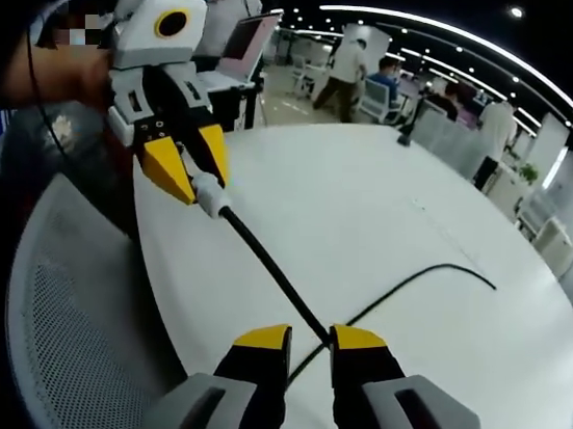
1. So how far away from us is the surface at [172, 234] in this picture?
roughly 32.1 centimeters
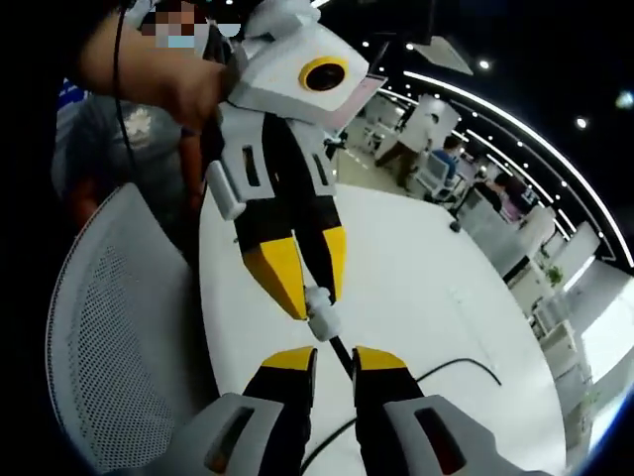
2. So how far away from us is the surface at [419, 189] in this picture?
roughly 313.0 centimeters
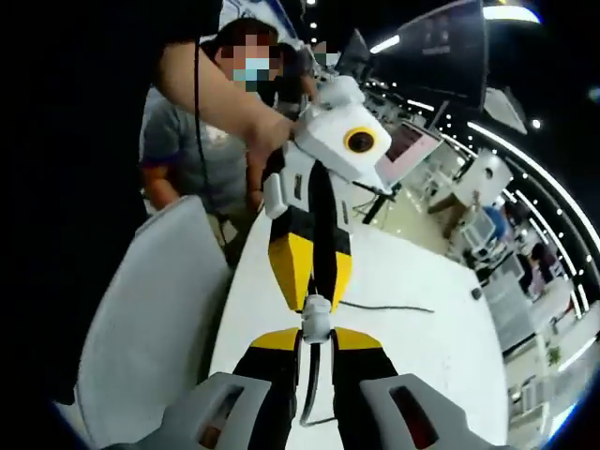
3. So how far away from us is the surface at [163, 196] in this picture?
roughly 50.4 centimeters
